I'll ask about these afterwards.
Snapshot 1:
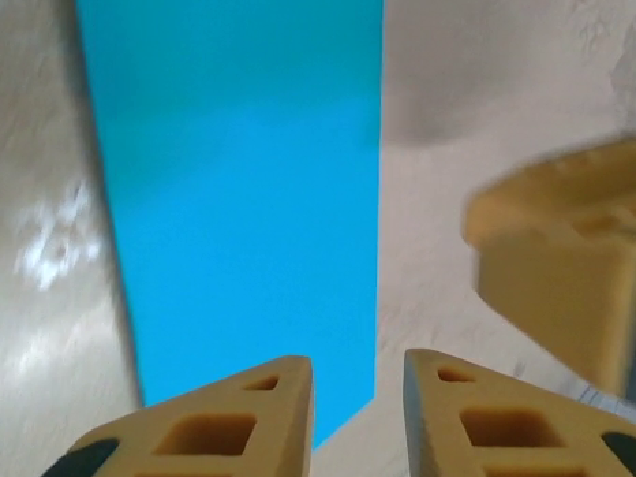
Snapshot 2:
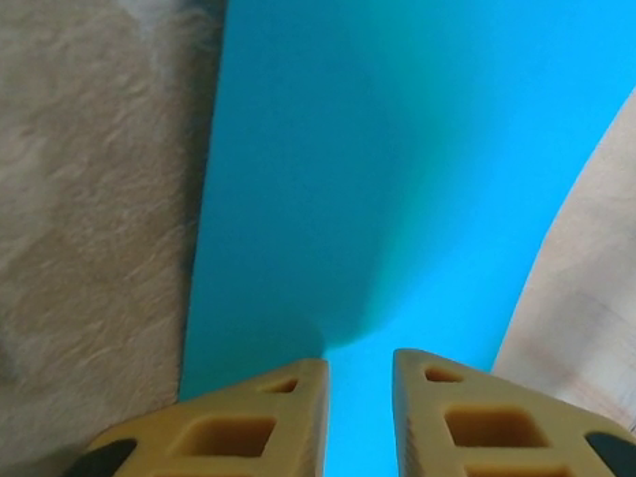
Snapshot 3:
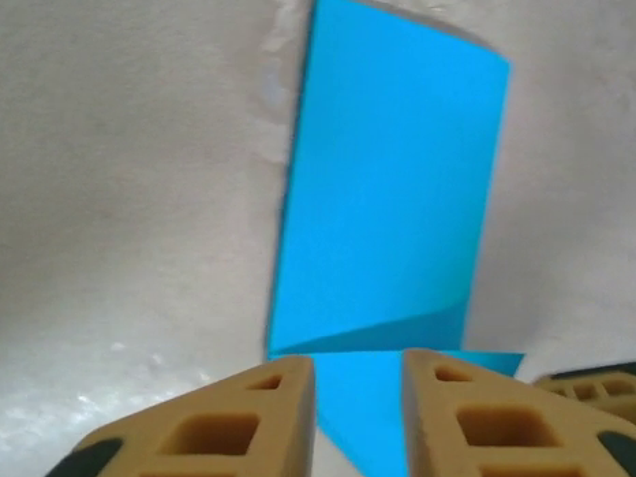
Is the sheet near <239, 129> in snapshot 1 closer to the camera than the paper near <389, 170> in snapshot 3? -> yes
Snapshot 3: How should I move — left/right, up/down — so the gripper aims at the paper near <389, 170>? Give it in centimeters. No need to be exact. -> right: 1 centimeter / up: 0 centimeters
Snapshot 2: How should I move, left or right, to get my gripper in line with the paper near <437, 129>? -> right
